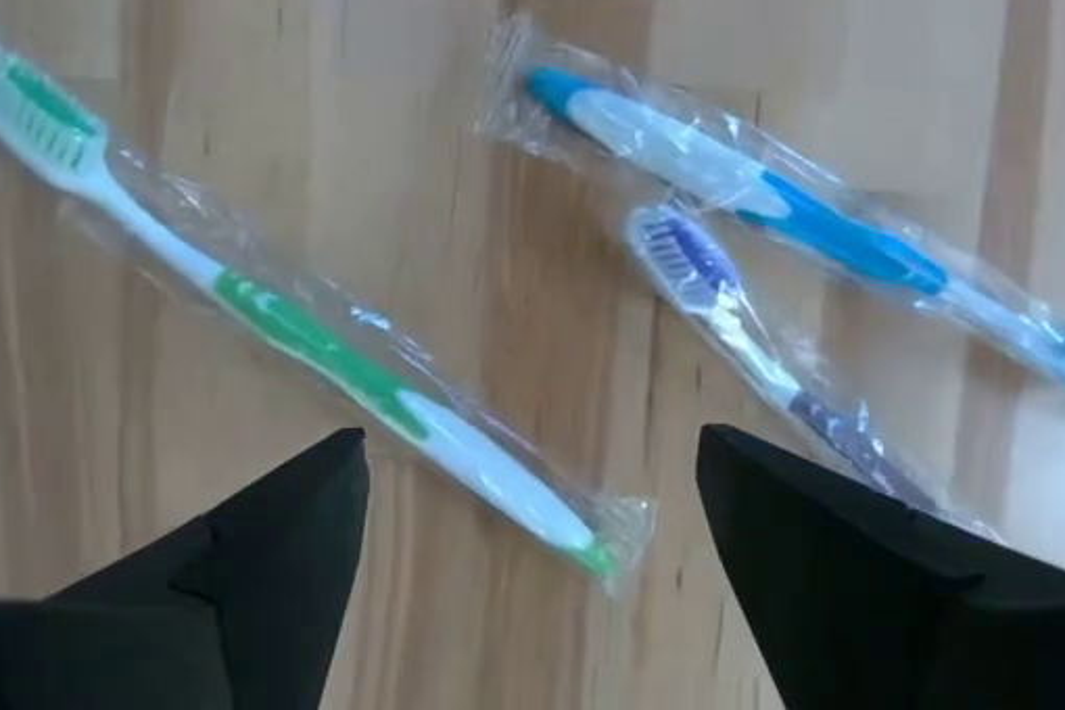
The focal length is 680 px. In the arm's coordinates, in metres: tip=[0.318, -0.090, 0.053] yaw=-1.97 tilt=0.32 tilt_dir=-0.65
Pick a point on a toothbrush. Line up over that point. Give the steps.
Toothbrush: pixel (42, 124)
Spot straight below the gripper: (502, 394)
Error right in the picture ~ -0.103 m
Error up in the picture ~ 0.062 m
Picture right, in the arm's axes = (cos(yaw), sin(yaw)) = (cos(-1.97), sin(-1.97)) = (-0.389, -0.921)
Picture up, in the arm's axes = (-sin(yaw), cos(yaw)) = (0.921, -0.389)
Move = error right * picture right + error up * picture up = -0.103 * (-0.389, -0.921) + 0.062 * (0.921, -0.389) = (0.097, 0.071) m
Goal = tip + move = (0.318, -0.090) + (0.097, 0.071) = (0.415, -0.019) m
Length of the move = sqrt(0.097**2 + 0.071**2) = 0.120 m
Lined up to begin with (within 0.02 m)? 0.120 >= 0.02, so no
